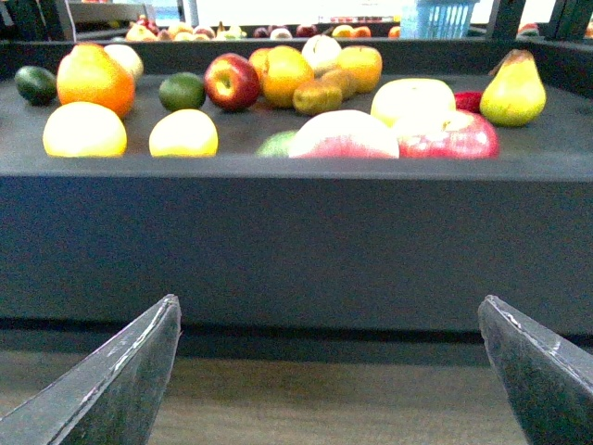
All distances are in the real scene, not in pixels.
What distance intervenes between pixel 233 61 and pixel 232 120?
3.70 inches

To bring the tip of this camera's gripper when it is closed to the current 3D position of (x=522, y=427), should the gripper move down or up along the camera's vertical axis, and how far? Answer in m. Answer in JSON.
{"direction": "down", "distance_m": 0.024}

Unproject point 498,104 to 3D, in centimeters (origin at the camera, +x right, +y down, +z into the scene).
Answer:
(27.1, -16.5, 49.1)

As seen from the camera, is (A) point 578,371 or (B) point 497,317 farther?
(B) point 497,317

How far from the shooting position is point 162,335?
0.289 feet

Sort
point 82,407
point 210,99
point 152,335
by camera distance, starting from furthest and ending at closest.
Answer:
point 210,99
point 152,335
point 82,407

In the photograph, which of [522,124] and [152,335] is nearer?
[152,335]

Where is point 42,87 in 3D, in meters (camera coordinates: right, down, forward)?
(-0.414, -0.228, 0.596)

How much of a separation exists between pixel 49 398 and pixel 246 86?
538 mm

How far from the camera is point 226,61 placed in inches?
21.41

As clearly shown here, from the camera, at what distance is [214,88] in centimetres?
54.8

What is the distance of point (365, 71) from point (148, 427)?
0.650 m

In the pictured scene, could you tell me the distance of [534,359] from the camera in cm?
8.0

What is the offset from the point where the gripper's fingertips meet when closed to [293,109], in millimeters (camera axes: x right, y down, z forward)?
(-12, -206, 476)

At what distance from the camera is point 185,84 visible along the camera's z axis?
1.815 ft

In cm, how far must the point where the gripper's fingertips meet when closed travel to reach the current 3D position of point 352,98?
57.9

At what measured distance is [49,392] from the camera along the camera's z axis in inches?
2.54

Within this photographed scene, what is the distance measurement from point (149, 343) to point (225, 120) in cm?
48.9

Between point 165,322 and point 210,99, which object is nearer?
point 165,322

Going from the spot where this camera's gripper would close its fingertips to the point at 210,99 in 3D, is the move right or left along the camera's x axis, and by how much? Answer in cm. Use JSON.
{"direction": "left", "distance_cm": 14.0}

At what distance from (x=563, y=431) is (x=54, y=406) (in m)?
0.095

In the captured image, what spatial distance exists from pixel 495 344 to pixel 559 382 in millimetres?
20

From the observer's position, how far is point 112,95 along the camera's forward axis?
0.513 metres

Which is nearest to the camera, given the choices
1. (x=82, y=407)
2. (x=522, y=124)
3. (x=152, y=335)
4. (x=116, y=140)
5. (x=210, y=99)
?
(x=82, y=407)

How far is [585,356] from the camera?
73 millimetres

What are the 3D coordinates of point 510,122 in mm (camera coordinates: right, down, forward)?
(290, -141, 494)

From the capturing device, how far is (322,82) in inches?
22.00
